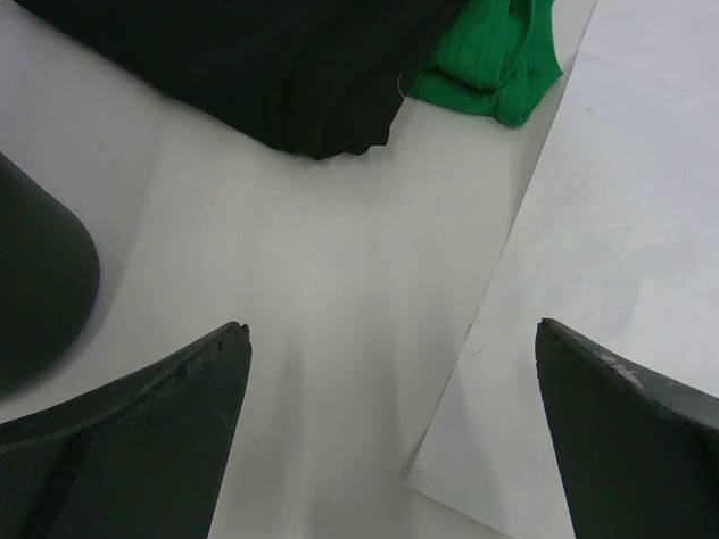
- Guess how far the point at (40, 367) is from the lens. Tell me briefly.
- 191 mm from the camera.
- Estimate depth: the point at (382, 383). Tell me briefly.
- Looks like 192 mm.
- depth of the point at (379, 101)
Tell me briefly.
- 217 mm, roughly.
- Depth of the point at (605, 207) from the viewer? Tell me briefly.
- Somewhere near 225 mm.
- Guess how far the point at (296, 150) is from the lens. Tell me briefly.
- 235 mm, roughly.
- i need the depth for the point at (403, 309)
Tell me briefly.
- Estimated at 206 mm.
